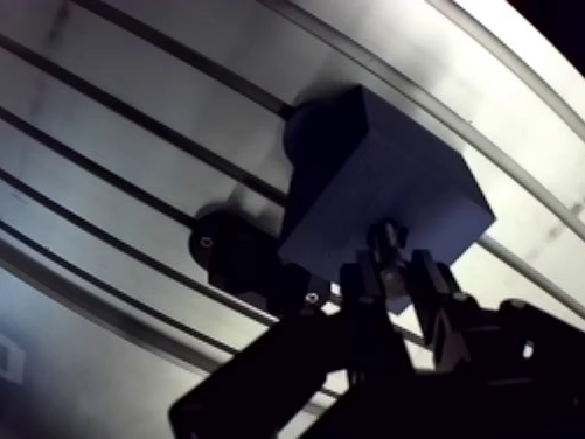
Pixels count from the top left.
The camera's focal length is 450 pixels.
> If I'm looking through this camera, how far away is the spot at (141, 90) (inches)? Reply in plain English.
I'd say 9.7 in.
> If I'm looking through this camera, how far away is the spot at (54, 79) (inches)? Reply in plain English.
I'd say 9.6 in.
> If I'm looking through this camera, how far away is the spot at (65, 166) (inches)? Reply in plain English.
I'd say 10.9 in.
